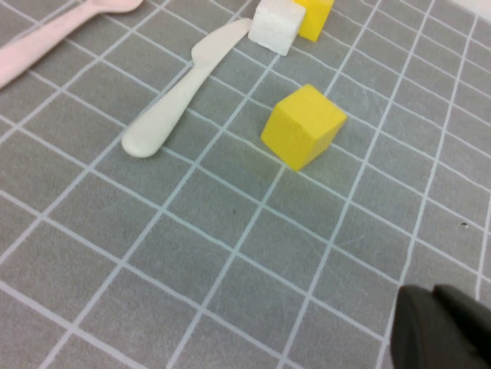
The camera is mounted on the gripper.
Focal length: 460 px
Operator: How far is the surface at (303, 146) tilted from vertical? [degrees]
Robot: 1
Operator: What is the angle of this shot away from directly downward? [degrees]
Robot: 38
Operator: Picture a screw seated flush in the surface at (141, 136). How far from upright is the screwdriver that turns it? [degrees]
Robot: 0
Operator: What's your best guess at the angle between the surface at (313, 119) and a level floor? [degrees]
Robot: 2
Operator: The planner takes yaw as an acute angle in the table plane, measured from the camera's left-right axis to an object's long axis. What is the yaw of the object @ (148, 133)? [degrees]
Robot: 67
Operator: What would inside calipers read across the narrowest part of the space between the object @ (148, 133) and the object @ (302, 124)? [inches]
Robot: 2.0
